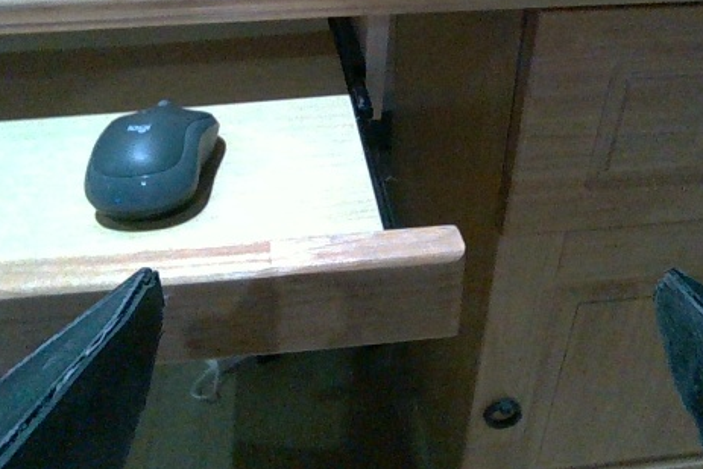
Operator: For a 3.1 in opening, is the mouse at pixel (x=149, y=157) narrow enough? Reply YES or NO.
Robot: YES
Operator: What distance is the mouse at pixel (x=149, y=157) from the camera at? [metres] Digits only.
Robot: 0.277
